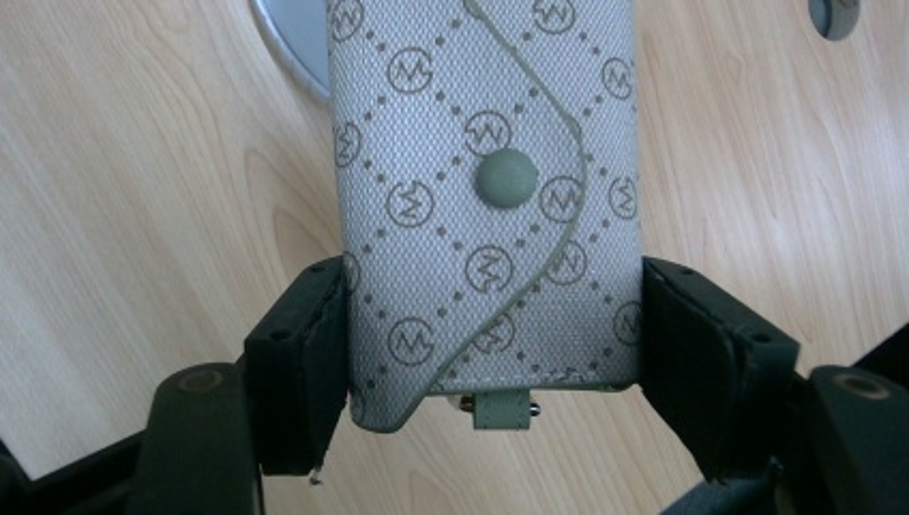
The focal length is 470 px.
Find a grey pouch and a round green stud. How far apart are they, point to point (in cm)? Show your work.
Grey pouch: pixel (483, 86), depth ~ 8.1 cm
Round green stud: pixel (507, 172), depth ~ 8.0 cm
Difference across the image ~ 1.6 cm
Depth difference = 8.1 - 8.0 = 0.1 cm
Total distance = sqrt(difference across the image**2 + depth difference**2) = sqrt(1.6**2 + 0.1**2) = 1.6 cm
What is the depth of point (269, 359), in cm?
6.7
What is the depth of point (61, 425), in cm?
18.9
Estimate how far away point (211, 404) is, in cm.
6.2
